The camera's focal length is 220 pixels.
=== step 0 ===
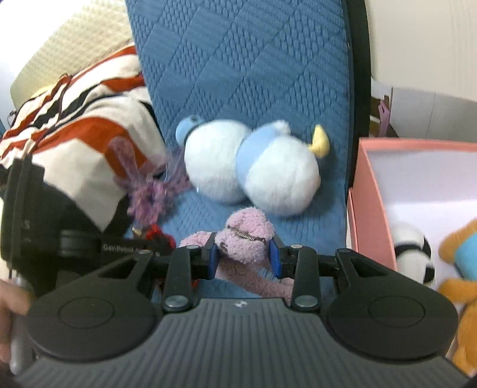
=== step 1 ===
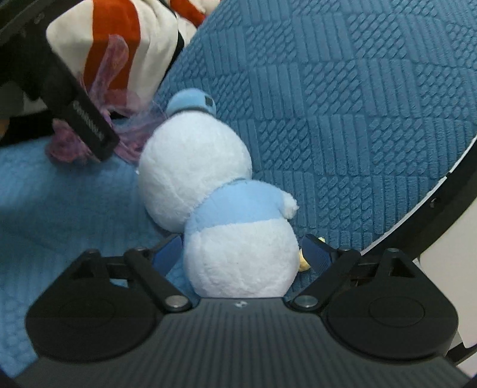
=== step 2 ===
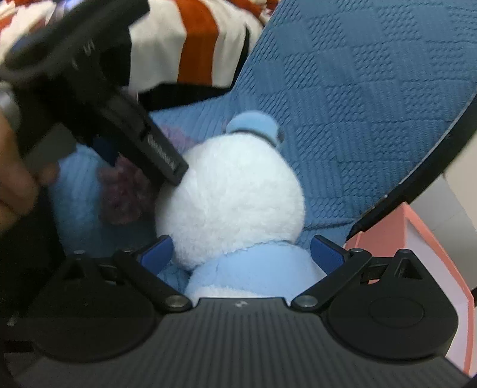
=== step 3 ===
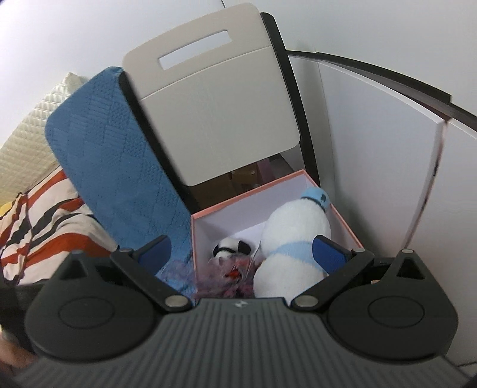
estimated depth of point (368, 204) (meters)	0.47
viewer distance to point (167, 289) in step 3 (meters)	0.06
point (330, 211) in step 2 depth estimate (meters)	0.36
